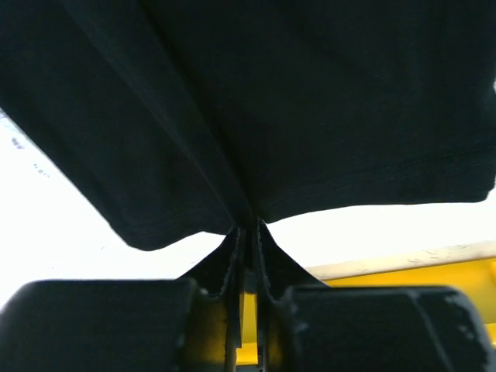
### Is the black cloth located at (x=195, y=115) on the gripper's line, within 0.03 m?
No.

### gripper pushed 0.06 m where it points... still short of the black cloth?
No.

